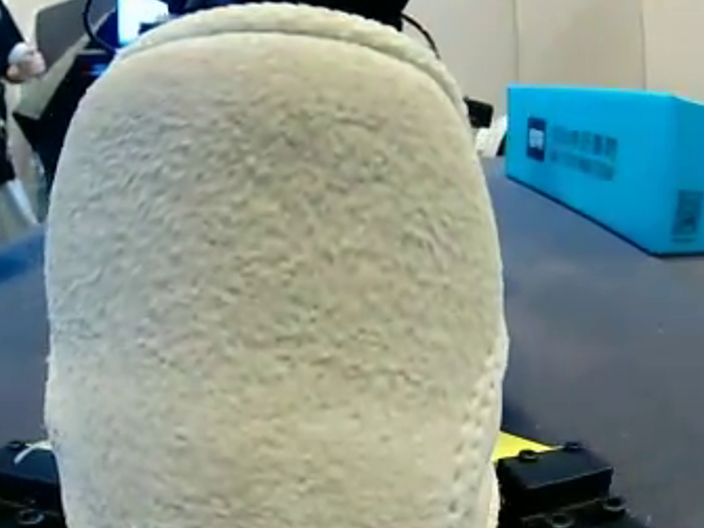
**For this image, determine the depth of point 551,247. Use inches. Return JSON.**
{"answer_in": 14.0}

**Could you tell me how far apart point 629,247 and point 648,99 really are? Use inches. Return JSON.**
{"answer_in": 5.3}

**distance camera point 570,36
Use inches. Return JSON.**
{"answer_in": 68.9}

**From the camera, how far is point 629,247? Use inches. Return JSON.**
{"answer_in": 14.0}

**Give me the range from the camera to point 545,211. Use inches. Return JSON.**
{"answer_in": 18.2}

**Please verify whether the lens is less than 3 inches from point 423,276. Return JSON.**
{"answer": true}

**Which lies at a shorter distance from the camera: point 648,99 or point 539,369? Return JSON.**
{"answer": "point 539,369"}

